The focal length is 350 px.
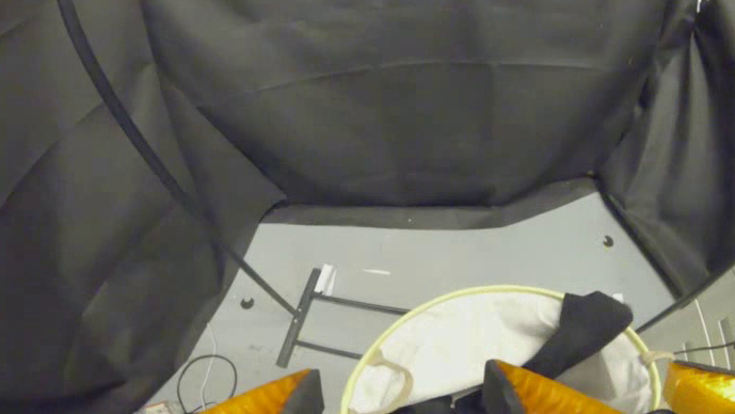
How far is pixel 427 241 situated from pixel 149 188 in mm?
828

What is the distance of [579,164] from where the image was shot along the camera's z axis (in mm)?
1010

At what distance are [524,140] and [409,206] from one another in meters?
0.468

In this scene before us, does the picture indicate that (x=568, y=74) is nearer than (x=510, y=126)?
Yes

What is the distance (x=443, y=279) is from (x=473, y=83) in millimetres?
613

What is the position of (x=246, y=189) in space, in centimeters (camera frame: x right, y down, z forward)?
(-42.3, -6.9, 114.0)

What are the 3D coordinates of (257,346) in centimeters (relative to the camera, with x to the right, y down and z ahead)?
(-33.1, 46.1, 89.3)

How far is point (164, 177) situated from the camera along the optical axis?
505 mm

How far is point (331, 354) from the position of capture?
82.9 cm

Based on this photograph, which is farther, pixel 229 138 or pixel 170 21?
pixel 229 138

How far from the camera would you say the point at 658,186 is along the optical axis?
0.800 metres

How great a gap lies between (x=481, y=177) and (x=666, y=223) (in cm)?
65.6

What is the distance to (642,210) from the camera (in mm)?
857

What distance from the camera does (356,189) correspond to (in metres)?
1.137

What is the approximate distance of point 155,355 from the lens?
0.770 meters

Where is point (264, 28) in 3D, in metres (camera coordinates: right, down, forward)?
(-0.272, -0.507, 0.724)

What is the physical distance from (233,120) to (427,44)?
1.956 feet

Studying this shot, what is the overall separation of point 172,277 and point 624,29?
4.882 feet

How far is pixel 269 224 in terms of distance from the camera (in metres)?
1.225

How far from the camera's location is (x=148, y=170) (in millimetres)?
760

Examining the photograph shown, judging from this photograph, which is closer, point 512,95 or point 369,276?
point 512,95
